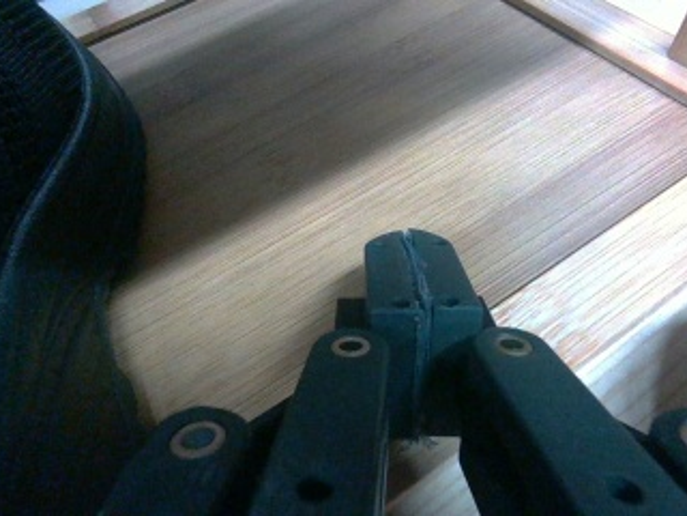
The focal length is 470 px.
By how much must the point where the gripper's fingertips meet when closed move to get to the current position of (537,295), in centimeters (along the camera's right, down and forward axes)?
(3.0, 0.1, -0.9)

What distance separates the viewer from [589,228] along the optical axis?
117mm

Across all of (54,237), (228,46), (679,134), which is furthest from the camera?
(228,46)

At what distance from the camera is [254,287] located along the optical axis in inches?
4.83

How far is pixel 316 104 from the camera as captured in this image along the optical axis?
0.518ft

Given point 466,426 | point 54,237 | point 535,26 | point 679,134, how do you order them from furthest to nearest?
point 535,26 → point 679,134 → point 54,237 → point 466,426

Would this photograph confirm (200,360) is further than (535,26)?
No

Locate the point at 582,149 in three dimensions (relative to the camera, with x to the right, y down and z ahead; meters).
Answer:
(0.068, -0.031, 0.130)

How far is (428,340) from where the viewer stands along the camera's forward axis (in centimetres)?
7.6

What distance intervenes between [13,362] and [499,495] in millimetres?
78

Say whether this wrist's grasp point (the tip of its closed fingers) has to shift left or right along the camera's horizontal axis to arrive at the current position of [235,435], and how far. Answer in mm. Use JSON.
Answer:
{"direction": "left", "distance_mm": 27}

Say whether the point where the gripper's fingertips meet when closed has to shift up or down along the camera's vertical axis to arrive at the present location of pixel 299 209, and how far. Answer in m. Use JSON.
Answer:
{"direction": "up", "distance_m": 0.021}

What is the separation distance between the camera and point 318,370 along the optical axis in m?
0.067

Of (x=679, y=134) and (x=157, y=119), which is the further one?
(x=157, y=119)

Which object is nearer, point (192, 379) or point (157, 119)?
point (192, 379)

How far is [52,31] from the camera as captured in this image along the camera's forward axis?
0.479 feet

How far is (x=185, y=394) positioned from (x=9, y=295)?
43 mm

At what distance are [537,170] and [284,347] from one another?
8.4 centimetres

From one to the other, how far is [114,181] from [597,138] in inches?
5.50

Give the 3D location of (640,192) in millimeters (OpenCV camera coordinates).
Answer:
(79, -17, 120)

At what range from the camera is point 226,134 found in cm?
15.7

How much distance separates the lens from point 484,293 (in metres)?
0.112

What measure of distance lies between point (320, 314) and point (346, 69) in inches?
3.73

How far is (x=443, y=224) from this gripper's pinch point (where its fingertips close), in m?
0.024

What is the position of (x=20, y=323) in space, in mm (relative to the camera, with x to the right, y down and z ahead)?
(-56, 11, 83)

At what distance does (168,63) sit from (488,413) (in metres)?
0.177

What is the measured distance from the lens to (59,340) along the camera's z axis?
9.3cm
